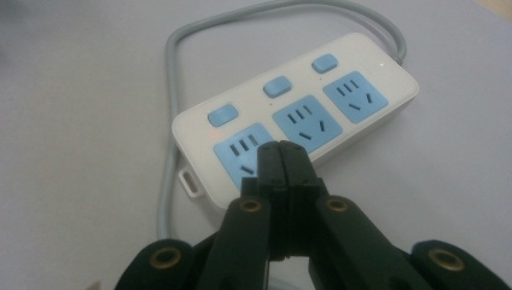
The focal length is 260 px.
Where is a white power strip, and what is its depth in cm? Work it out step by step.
Location: (316, 102)
Edges: (180, 170), (401, 68)
Apparent size = sqrt((401 - 180)^2 + (170 - 68)^2) = 243 px
Physical size ≈ 17.6 cm
Distance = focal length * physical size / apparent size = 260 * 17.6 / 243 = 18.8 cm
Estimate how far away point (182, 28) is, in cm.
23.0
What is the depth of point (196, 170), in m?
0.149
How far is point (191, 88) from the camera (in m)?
0.210
